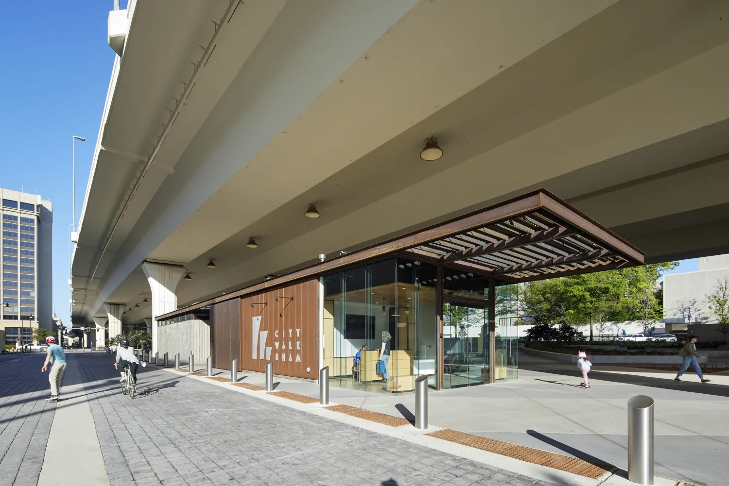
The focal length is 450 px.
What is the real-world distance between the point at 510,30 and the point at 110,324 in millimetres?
62647

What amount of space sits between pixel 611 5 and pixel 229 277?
103ft

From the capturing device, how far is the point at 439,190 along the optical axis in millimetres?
14117

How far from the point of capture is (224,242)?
23.4 metres

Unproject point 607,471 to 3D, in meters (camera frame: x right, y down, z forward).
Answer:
(2.90, 2.73, 5.39)

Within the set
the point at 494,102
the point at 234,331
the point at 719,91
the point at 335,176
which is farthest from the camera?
the point at 234,331

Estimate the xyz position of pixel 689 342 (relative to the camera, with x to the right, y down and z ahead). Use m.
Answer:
(10.39, 3.18, 14.42)

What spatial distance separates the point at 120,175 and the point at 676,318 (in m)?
61.6

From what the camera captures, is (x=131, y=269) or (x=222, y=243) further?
(x=131, y=269)

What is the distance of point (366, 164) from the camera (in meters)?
13.2

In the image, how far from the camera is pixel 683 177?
11656 mm

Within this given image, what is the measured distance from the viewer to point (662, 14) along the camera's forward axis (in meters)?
7.01

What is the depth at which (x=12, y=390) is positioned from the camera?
14.9 meters

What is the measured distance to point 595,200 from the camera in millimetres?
13586

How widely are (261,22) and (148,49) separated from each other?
9.07 feet

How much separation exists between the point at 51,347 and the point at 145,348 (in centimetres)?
2974

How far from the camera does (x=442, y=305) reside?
12.6 meters

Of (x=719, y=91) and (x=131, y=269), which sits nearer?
(x=719, y=91)

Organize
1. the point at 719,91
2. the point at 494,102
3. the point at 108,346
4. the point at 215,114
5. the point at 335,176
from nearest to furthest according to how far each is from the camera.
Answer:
the point at 719,91 → the point at 494,102 → the point at 215,114 → the point at 335,176 → the point at 108,346

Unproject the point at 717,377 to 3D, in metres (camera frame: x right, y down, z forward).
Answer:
(12.26, 4.66, 15.70)

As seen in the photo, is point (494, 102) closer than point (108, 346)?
Yes

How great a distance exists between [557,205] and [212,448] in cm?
664

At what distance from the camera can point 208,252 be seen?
26.5 meters
